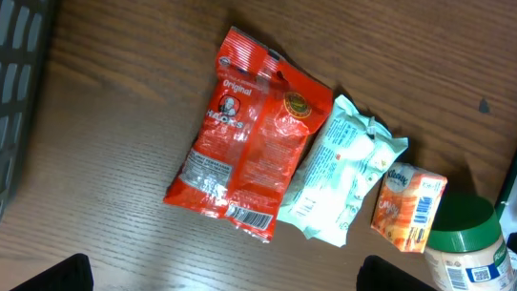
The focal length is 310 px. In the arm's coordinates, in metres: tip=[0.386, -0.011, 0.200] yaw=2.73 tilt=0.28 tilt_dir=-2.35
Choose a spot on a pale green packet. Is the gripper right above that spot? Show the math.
Pale green packet: at (355, 153)
Spot straight below the gripper: (200, 161)
Error right in the picture: about 0.142 m
Error up in the picture: about 0.006 m
Picture right, in the arm's axes = (cos(yaw), sin(yaw)) = (cos(2.73), sin(2.73)) = (-0.916, 0.400)
Picture up, in the arm's axes = (-sin(yaw), cos(yaw)) = (-0.400, -0.916)
Move = error right * picture right + error up * picture up = 0.142 * (-0.916, 0.400) + 0.006 * (-0.400, -0.916) = (-0.132, 0.051) m
New position = tip + move = (0.386, -0.011) + (-0.132, 0.051) = (0.254, 0.040) m
Distance to move = sqrt((-0.132)^2 + 0.051^2) = 0.142 m
Lined up (within 0.02 m)? 0.142 >= 0.02, so no
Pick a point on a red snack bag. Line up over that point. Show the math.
Red snack bag: at (270, 106)
Spot straight below the gripper: (200, 161)
Error right in the picture: about 0.059 m
Error up in the picture: about 0.048 m
Picture right, in the arm's axes = (cos(yaw), sin(yaw)) = (cos(2.73), sin(2.73)) = (-0.916, 0.400)
Picture up, in the arm's axes = (-sin(yaw), cos(yaw)) = (-0.400, -0.916)
Move = error right * picture right + error up * picture up = 0.059 * (-0.916, 0.400) + 0.048 * (-0.400, -0.916) = (-0.073, -0.020) m
New position = tip + move = (0.386, -0.011) + (-0.073, -0.020) = (0.313, -0.031) m
Distance to move = sqrt((-0.073)^2 + (-0.020)^2) = 0.076 m
Already lined up (within 0.02 m)? 0.076 >= 0.02, so no
